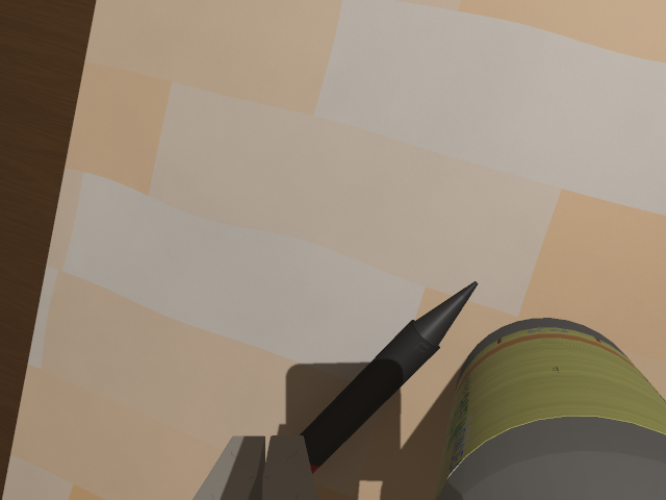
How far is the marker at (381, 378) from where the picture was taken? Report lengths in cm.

18.6cm

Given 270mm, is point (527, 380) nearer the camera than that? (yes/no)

yes

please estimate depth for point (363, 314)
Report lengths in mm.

200mm

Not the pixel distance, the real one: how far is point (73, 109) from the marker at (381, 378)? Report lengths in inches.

42.1in

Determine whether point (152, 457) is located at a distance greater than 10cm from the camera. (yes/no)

yes

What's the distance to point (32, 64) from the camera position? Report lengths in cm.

107.9cm

